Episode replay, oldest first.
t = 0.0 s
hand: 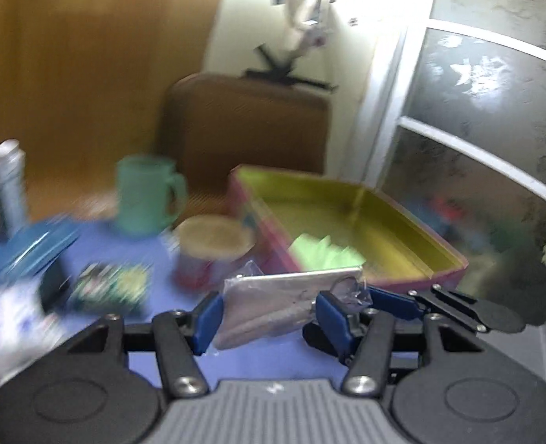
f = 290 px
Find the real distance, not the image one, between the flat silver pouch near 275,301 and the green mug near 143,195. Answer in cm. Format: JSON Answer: {"answer_cm": 27.5}
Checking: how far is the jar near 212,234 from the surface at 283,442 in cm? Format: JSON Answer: {"answer_cm": 28.5}
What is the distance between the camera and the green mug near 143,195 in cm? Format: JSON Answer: {"answer_cm": 35.5}
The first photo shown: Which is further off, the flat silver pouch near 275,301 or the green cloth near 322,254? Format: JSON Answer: {"answer": "green cloth"}
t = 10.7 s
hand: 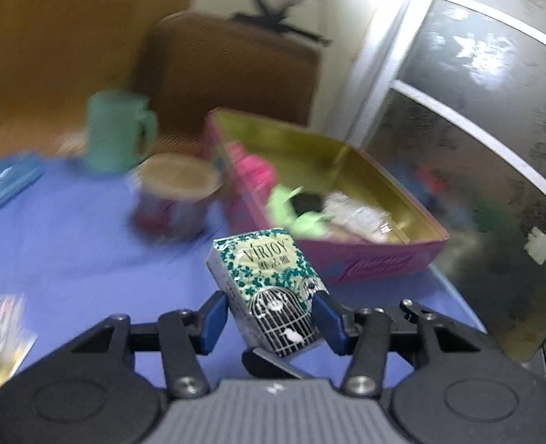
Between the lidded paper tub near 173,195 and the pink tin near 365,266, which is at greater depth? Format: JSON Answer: {"answer": "pink tin"}
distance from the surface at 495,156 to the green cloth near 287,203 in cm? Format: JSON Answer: {"answer_cm": 42.6}
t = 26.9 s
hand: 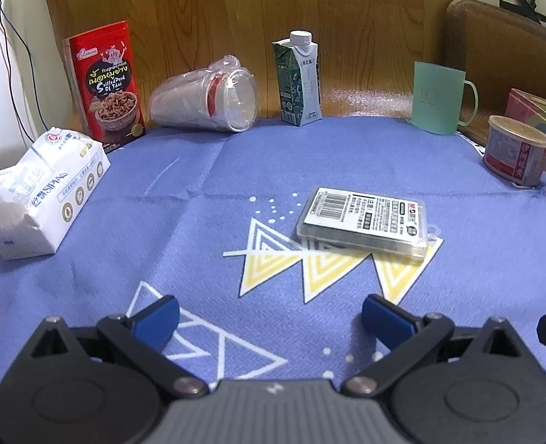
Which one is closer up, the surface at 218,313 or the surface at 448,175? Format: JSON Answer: {"answer": "surface at 218,313"}
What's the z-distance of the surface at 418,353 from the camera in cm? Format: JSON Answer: {"answer_cm": 6.7}
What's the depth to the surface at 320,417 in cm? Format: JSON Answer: {"answer_cm": 4.7}
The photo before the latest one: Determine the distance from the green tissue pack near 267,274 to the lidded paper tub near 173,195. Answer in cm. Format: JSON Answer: {"answer_cm": 14.4}
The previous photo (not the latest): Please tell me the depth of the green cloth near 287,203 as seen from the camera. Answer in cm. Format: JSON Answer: {"answer_cm": 39.4}
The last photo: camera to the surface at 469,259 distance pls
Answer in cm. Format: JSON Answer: {"answer_cm": 16.2}
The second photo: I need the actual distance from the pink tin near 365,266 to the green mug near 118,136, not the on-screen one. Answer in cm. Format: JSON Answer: {"answer_cm": 33.2}
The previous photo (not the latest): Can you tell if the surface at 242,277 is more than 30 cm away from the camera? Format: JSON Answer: {"answer": false}
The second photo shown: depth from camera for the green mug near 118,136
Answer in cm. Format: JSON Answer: {"answer_cm": 31.8}
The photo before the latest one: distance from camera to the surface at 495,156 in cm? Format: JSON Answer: {"answer_cm": 43.5}
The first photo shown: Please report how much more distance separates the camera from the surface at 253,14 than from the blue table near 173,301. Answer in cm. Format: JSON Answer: {"answer_cm": 12.5}
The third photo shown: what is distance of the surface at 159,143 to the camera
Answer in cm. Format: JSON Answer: {"answer_cm": 35.3}
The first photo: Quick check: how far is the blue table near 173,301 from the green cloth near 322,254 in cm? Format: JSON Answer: {"answer_cm": 20.8}
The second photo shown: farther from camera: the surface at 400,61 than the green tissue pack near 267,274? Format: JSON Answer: {"answer": true}
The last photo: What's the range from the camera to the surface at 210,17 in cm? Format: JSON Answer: {"answer_cm": 37.1}
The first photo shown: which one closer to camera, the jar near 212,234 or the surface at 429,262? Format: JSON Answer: {"answer": "jar near 212,234"}
